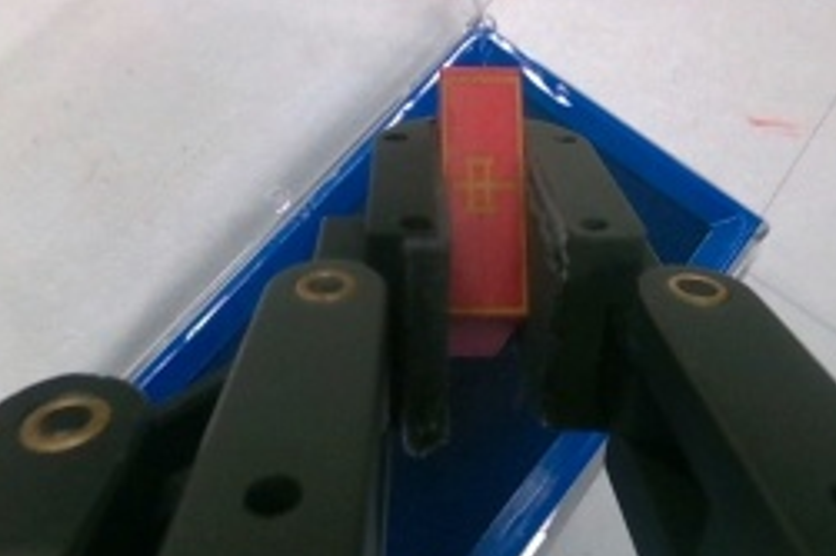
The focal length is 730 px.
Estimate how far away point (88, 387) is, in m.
0.068
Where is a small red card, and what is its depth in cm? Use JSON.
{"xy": [484, 191], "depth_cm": 10.5}
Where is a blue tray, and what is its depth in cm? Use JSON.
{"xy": [474, 514], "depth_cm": 14.3}
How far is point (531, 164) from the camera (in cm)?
10.3
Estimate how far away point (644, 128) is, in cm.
18.8
